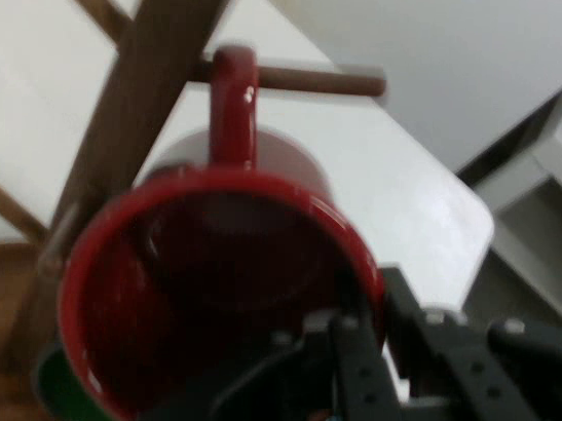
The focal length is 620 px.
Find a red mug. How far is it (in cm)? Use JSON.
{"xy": [214, 258], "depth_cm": 24.0}
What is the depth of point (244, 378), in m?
0.127
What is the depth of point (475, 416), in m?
0.106
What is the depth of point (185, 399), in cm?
12.1
